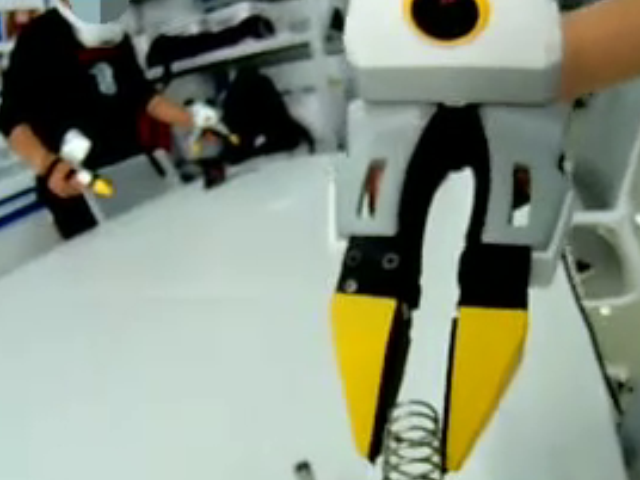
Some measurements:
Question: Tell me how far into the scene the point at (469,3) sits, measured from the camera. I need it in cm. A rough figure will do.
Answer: ~14 cm

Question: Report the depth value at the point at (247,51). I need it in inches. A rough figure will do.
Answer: ~91 in

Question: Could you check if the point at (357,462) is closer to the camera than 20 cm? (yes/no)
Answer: no

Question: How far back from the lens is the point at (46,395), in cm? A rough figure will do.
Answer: ~51 cm

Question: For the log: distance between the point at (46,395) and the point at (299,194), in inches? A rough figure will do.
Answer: ~33 in

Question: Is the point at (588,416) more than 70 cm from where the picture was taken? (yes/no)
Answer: no

